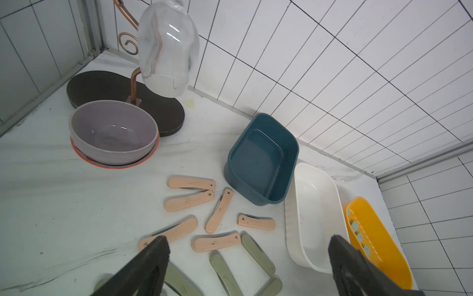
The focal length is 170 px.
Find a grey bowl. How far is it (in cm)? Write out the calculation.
Location: (112, 133)
Edges: (109, 164), (117, 100)
Span in pixels = sqrt((117 - 109)**2 + (164 - 100)**2) = 64 px
True span ~ 11.2 cm
Distance = focal length * true span / span in pixels = 170 * 11.2 / 64 = 29.7 cm
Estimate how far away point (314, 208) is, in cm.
49.9
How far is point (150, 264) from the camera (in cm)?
7.8
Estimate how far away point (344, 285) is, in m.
0.081
